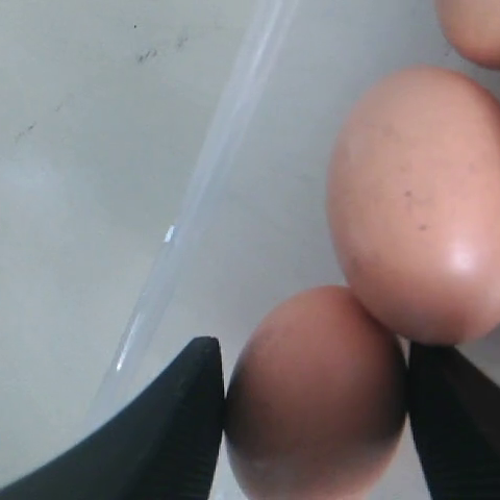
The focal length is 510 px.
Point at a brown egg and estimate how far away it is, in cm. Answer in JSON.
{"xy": [315, 400], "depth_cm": 9.8}
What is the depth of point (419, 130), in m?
0.095
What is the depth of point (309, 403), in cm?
9.8
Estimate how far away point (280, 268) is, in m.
0.172
